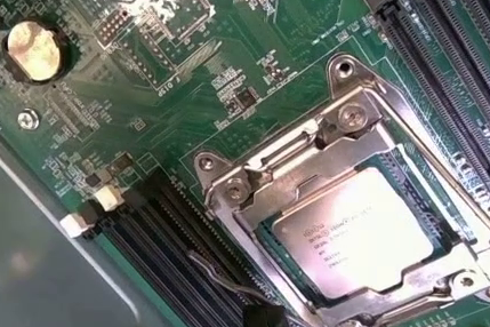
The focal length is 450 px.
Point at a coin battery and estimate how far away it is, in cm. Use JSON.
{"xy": [33, 49], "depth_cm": 15.3}
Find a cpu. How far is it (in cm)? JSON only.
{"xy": [351, 232], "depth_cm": 15.2}
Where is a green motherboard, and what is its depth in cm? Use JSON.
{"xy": [208, 38], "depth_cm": 14.3}
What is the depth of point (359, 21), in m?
0.132
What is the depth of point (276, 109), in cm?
14.8
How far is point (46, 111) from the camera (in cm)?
16.8
